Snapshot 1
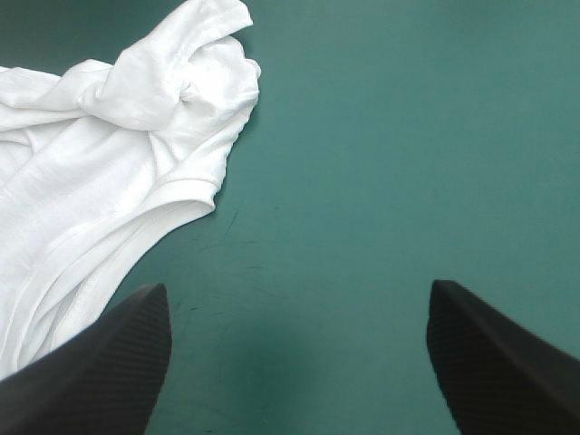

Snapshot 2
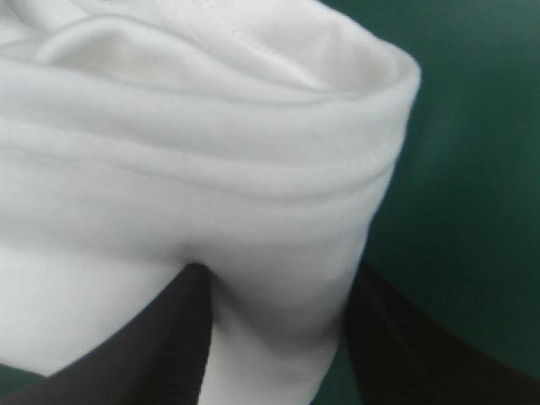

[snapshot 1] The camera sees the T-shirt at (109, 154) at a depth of 38.8 cm.
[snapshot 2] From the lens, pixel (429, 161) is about 10.5 cm away.
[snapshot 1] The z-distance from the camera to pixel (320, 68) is 43.7 cm.
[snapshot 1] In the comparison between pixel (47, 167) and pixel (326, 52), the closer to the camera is pixel (47, 167).
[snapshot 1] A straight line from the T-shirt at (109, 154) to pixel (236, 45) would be 15.5 cm long.
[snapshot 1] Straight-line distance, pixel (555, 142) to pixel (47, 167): 45.9 cm.
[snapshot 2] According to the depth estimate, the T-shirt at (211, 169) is 10.8 cm from the camera.
